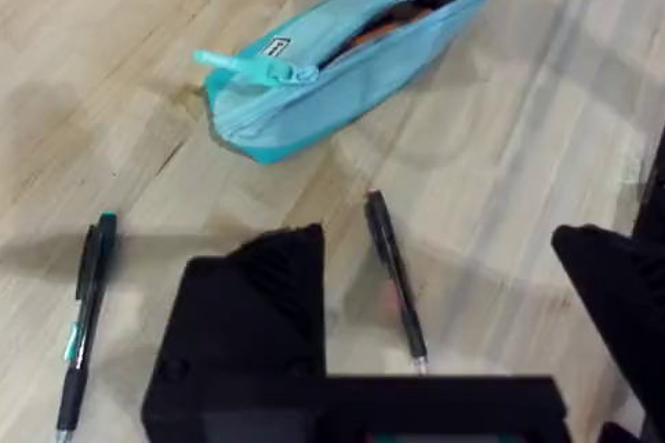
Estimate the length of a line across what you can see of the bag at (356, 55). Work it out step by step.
True size ≈ 21.8 cm
Edges: (210, 117), (483, 2)
Size in pixels = √((483 − 210)² + (117 − 2)²) = 296 px
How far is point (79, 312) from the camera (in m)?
0.31
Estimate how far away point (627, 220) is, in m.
0.48
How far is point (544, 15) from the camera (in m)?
0.50
